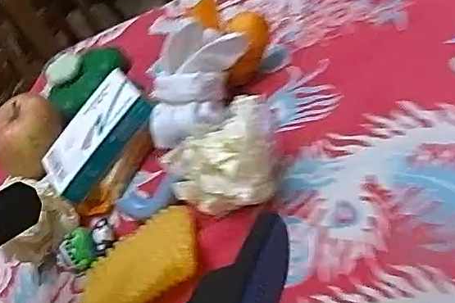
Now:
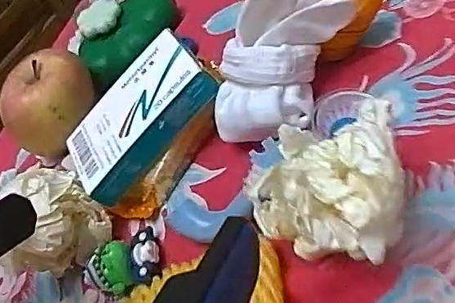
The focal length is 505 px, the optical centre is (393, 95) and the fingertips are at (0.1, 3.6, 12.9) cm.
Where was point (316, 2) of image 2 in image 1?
[218, 38]
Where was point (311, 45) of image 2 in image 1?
[218, 71]
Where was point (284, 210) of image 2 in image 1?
[194, 183]
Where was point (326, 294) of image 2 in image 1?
[226, 242]
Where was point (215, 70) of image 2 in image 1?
[151, 96]
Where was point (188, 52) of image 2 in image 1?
[132, 84]
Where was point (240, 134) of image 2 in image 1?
[169, 141]
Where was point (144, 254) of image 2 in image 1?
[102, 235]
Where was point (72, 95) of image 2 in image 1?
[45, 128]
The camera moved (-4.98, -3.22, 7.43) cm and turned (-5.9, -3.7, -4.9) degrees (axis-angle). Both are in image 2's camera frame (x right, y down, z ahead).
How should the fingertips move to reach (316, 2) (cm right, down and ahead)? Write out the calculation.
Same point in image 1: (218, 38)
Lens distortion: too large to triangulate
Estimated depth ≈ 22.5 cm
Right of the camera = (x - centre x) * depth / focal length = (316 - 393) * 22.5 / 505 = -3.4 cm
Down from the camera = (y - centre y) * depth / focal length = (2 - 95) * 22.5 / 505 = -4.1 cm
From the fingertips = (right, down, depth) - fingertips = (-3.4, -4.1, 22.5) - (0.1, 3.6, 12.9) = (-3.5, -7.7, 9.6) cm
Would the fingertips close on that exact spot? no
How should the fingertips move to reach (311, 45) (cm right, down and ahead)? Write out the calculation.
Same point in image 1: (218, 71)
Lens distortion: too large to triangulate
Estimated depth ≈ 24.0 cm
Right of the camera = (x - centre x) * depth / focal length = (311 - 393) * 24.0 / 505 = -3.9 cm
Down from the camera = (y - centre y) * depth / focal length = (45 - 95) * 24.0 / 505 = -2.4 cm
From the fingertips = (right, down, depth) - fingertips = (-3.9, -2.4, 24.0) - (0.1, 3.6, 12.9) = (-4.0, -6.0, 11.1) cm
Would the fingertips close on that exact spot? no
